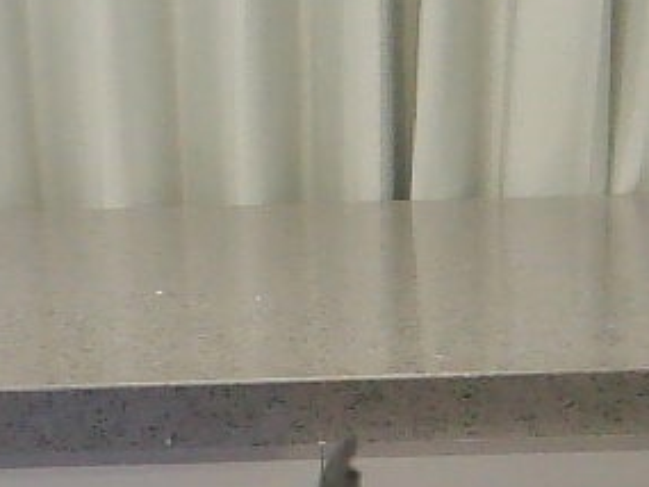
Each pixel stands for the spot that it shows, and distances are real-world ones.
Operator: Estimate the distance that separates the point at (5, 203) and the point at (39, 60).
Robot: I'd say 16.1 centimeters.
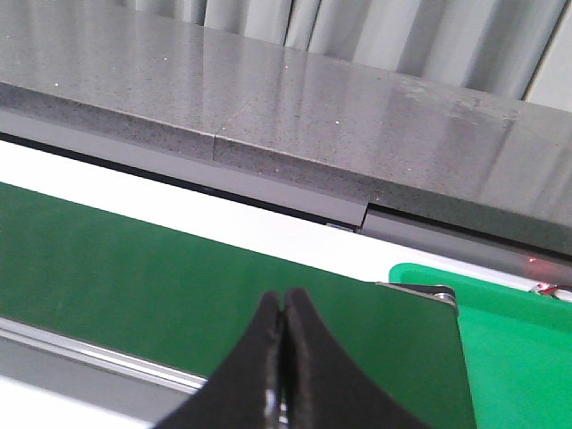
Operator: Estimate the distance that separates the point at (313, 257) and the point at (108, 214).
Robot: I'd say 24.5 centimeters.
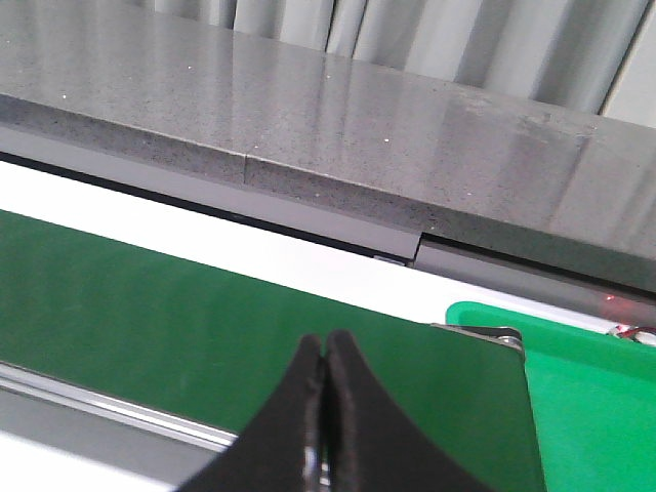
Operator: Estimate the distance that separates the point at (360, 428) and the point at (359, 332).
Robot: I'd say 33.1 centimeters.
